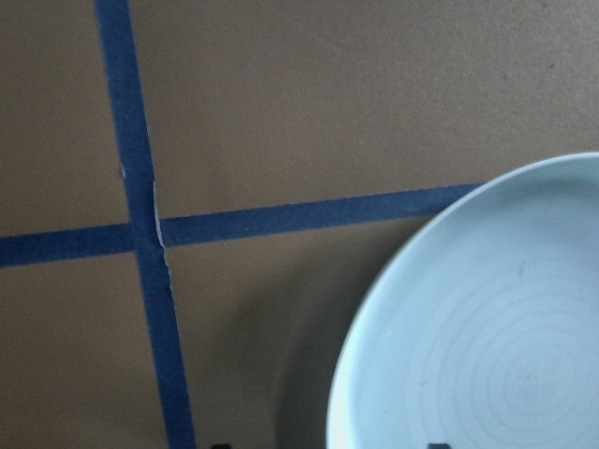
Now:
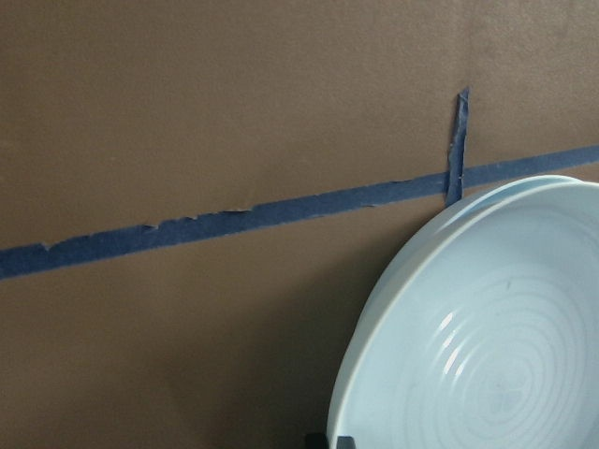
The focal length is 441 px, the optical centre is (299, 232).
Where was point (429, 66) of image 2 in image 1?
out of view
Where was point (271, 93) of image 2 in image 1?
out of view
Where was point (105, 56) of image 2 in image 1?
out of view
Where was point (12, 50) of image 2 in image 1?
out of view
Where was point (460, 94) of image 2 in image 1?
out of view
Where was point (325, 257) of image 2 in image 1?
out of view
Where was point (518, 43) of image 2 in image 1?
out of view
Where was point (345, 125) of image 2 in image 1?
out of view
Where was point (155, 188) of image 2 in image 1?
out of view
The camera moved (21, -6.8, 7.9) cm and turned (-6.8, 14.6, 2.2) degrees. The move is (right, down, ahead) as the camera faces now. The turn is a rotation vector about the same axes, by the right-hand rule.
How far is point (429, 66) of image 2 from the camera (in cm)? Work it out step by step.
Match in image 1: out of view, so can't triangulate
Depth ≈ 18.1 cm
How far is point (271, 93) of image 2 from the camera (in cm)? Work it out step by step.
Match in image 1: out of view, so can't triangulate
Depth ≈ 15.8 cm
